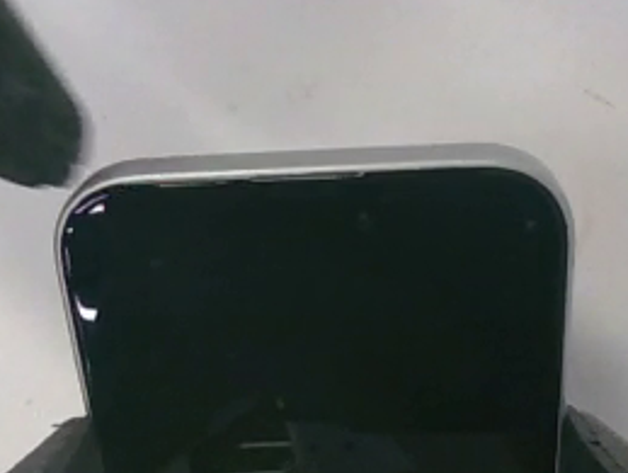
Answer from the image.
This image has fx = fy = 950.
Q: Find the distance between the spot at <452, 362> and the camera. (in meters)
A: 0.132 m
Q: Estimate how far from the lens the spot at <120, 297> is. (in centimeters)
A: 13.1 cm
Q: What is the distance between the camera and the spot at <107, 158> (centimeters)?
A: 30.8 cm
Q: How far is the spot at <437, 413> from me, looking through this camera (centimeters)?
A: 13.4 cm
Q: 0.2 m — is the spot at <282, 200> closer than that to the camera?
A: yes
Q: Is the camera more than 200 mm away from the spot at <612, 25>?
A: yes
